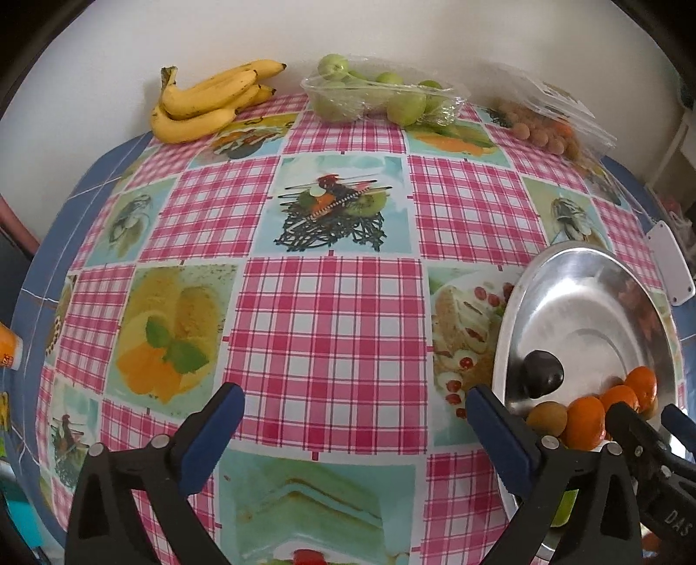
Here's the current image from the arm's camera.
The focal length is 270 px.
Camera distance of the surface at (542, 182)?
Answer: 8.5 in
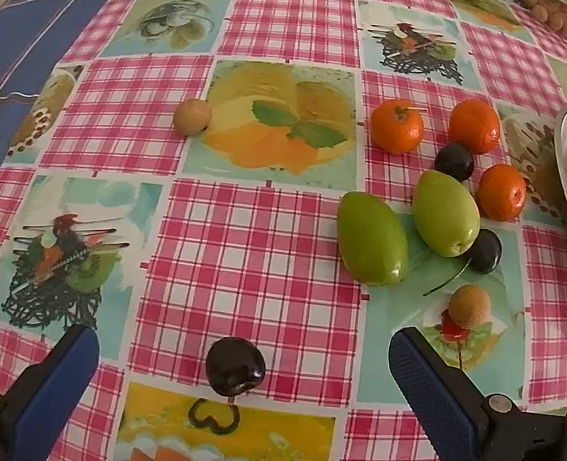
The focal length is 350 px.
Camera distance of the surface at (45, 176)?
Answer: 8.6 in
